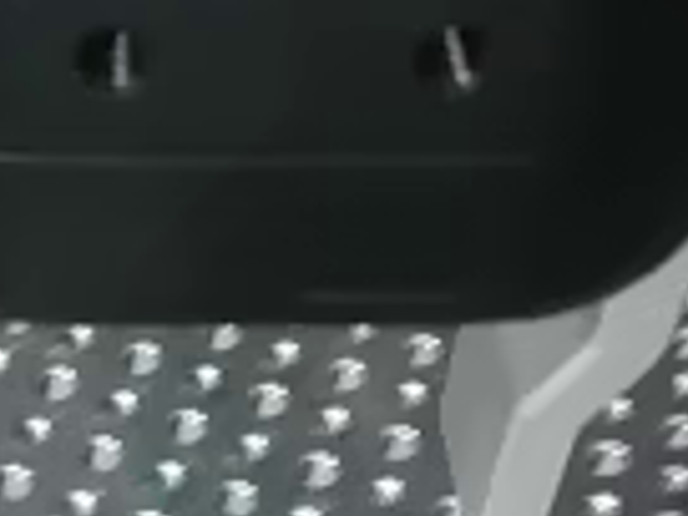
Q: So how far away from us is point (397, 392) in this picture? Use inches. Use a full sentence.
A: Relative to the camera, point (397, 392) sits at a depth of 13 inches.
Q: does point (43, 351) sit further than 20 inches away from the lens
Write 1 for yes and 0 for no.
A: 0
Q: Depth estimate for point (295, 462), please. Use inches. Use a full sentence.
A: The photo places point (295, 462) at a depth of 12 inches.
